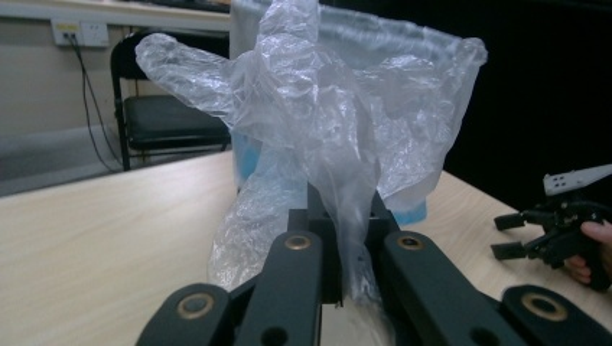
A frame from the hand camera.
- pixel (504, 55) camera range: 1.11 m
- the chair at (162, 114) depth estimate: 1.24 m
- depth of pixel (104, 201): 0.42 m
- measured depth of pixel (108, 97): 1.45 m
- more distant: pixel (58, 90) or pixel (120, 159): pixel (120, 159)
